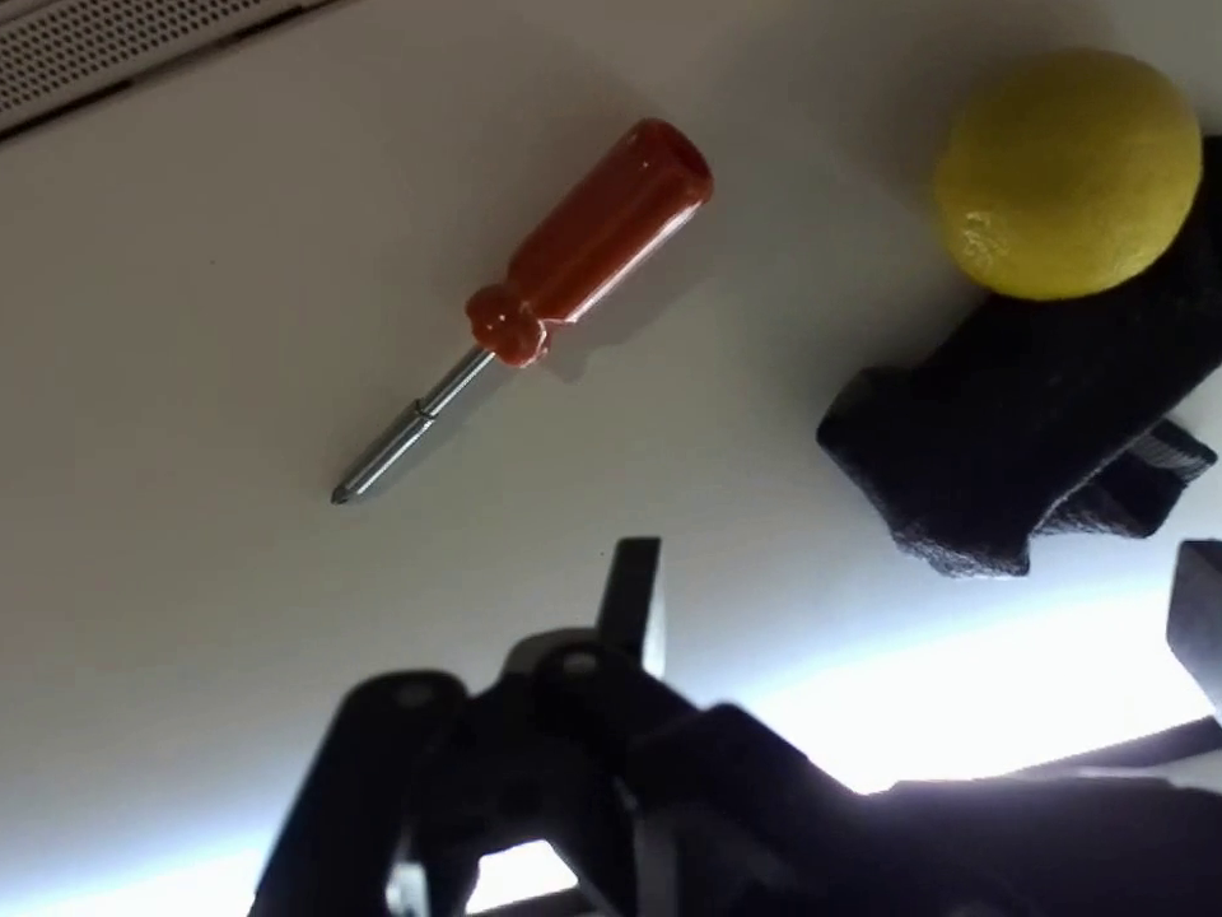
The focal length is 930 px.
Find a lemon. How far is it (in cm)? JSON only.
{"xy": [1069, 175], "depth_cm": 24.1}
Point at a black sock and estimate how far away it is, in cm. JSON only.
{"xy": [1029, 395], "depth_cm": 30.7}
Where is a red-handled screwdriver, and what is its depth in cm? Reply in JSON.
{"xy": [606, 229], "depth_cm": 26.5}
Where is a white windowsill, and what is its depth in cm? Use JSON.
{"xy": [250, 320], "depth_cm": 30.0}
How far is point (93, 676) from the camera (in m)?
0.393
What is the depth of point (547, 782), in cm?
11.4
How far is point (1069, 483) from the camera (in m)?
0.313
